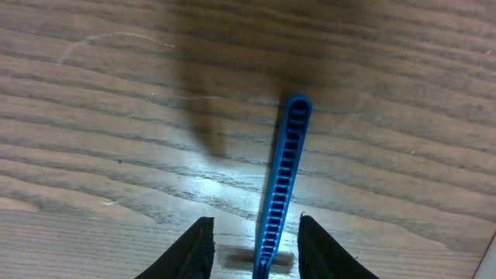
**Question:** Let me know the depth of the blue handle at (291, 130). Roughly is fine. Say it as you would aloud.
**Answer:** Eleven centimetres

**Question:** Is the gripper currently to the right of the blue handle at (291, 130), so that it must move left?
**Answer:** No

